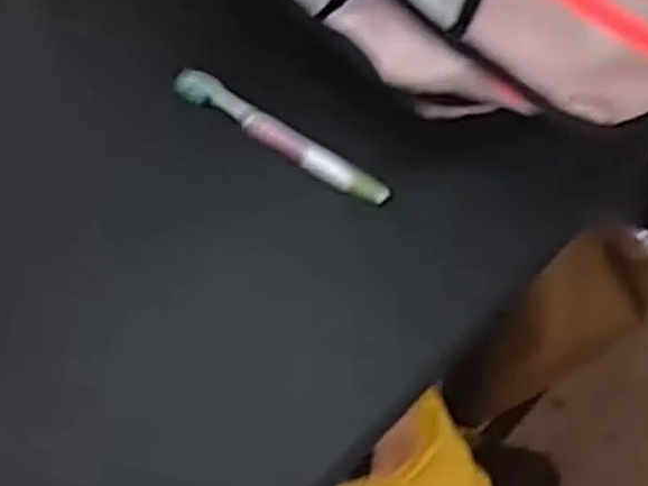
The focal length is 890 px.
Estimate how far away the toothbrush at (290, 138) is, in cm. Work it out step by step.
Edge pixels: (177, 74), (388, 201)
Real size across the line of sight ≈ 16.9 cm
Size in pixels = √((388 - 177)² + (201 - 74)²) = 246 px
Depth = focal length × real size / size in pixels = 890 × 16.9 / 246 = 61.1 cm
